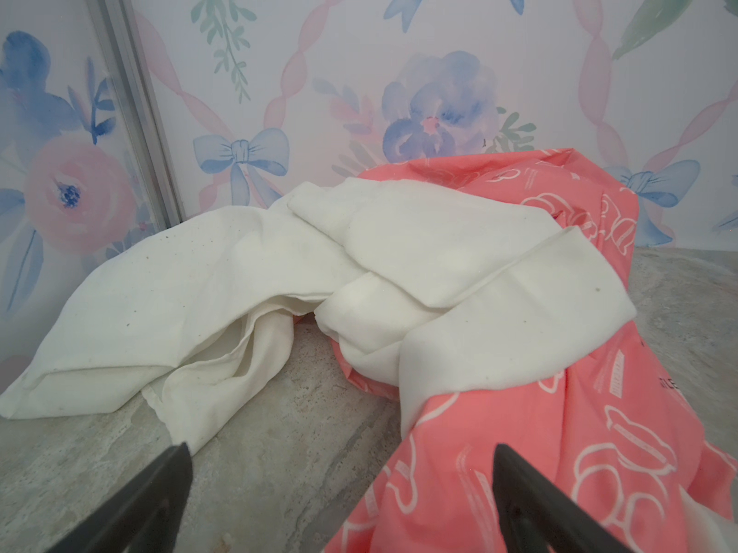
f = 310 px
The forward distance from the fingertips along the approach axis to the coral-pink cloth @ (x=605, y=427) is 4.0 cm.
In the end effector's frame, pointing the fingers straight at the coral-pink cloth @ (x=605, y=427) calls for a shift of 12.8 cm right and 3.6 cm down.
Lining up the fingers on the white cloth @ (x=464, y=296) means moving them 7.1 cm right and 0.5 cm up.
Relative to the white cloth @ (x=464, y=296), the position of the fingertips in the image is lower.
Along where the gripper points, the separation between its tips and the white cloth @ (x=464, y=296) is 8.7 cm.
